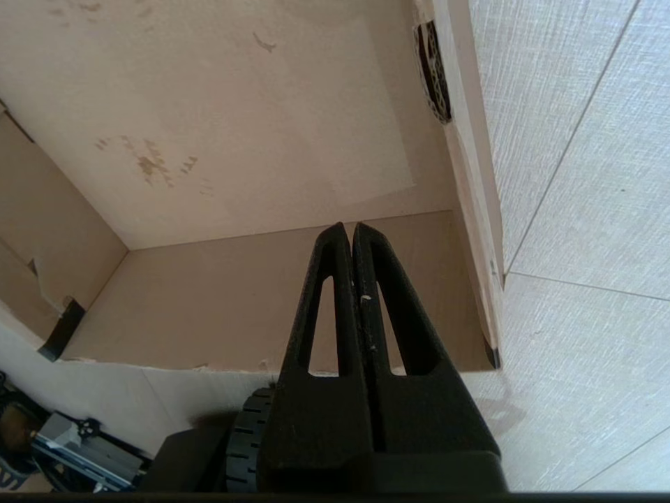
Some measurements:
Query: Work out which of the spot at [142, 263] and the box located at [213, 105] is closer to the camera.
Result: box located at [213, 105]
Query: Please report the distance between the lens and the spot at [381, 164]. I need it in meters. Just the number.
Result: 0.287
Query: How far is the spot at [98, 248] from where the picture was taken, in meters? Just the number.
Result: 0.368
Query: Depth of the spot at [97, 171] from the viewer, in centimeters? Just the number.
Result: 33.6
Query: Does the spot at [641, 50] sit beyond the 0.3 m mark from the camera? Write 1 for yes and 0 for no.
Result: 0
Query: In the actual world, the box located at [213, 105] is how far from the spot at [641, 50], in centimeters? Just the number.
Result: 22.6
